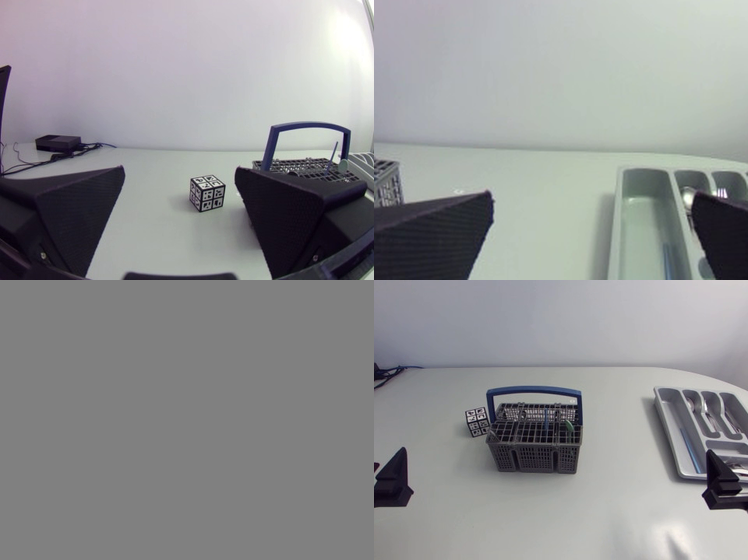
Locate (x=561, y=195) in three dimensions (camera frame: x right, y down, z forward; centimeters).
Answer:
(0.0, 9.9, 56.3)

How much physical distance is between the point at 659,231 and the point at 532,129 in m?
0.47

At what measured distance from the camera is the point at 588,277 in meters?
0.35

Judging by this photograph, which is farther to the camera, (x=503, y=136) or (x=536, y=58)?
(x=503, y=136)

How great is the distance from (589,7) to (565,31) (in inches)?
3.28

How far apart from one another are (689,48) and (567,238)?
565 millimetres

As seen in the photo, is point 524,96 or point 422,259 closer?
point 422,259

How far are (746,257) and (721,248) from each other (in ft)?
0.04

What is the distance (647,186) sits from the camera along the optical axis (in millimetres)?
530

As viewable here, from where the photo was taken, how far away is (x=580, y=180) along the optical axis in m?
0.64

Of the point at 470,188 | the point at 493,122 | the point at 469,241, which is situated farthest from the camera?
the point at 493,122

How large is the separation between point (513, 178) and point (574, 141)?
9.32 inches

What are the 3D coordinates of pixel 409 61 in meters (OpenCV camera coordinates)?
(-0.421, -0.208, 0.803)

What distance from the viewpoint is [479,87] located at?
80.6 cm

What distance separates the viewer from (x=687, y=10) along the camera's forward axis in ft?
2.32

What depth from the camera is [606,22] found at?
735 mm

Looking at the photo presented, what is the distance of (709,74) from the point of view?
74.6 centimetres

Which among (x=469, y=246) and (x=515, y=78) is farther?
(x=515, y=78)

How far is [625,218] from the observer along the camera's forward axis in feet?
1.57

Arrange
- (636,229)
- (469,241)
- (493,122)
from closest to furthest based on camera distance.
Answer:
(469,241)
(636,229)
(493,122)

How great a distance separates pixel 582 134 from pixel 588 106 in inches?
2.93

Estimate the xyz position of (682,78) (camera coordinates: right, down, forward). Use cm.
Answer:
(30.2, -15.3, 75.6)

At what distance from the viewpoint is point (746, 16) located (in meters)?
0.69
